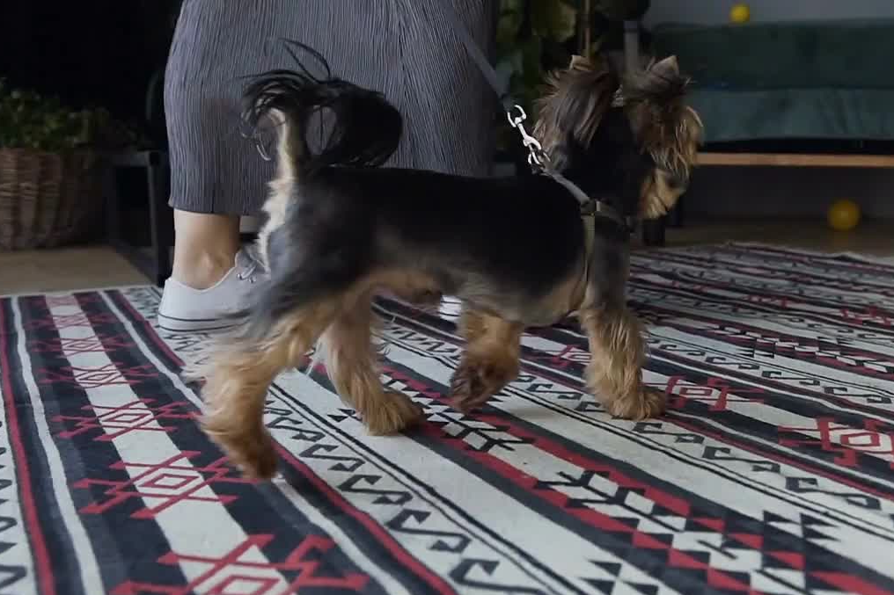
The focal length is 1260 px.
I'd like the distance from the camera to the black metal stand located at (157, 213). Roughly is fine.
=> approx. 237cm
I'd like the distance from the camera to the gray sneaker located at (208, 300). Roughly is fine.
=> approx. 190cm
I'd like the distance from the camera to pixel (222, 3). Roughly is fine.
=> approx. 185cm
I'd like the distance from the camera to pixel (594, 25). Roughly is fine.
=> approx. 315cm
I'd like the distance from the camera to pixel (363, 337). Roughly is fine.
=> approx. 149cm
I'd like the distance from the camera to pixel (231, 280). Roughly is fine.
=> approx. 190cm
